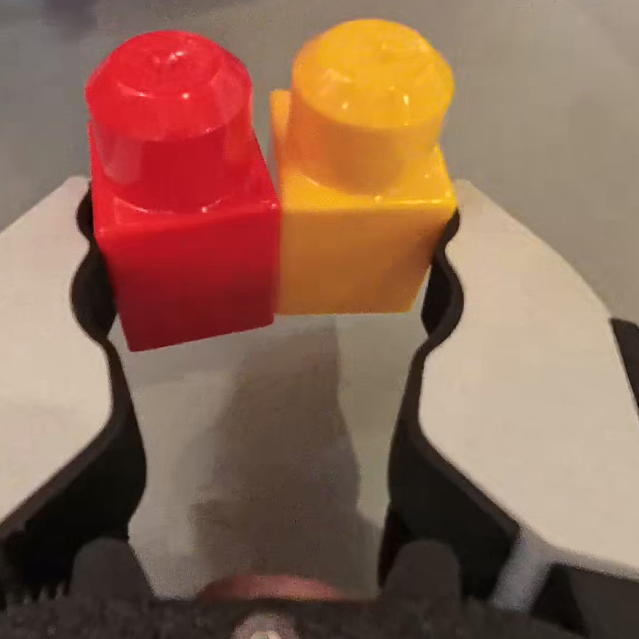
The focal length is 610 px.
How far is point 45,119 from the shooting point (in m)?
0.226

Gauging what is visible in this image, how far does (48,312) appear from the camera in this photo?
3.41 inches

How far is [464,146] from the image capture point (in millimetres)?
234

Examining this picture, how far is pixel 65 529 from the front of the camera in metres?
0.069

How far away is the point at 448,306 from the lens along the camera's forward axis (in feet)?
0.323

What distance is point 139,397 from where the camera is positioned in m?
0.187

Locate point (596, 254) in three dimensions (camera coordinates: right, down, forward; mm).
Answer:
(95, -25, 218)

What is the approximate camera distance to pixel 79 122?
22.6cm

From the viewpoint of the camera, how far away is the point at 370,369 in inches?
7.69

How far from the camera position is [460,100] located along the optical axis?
243mm
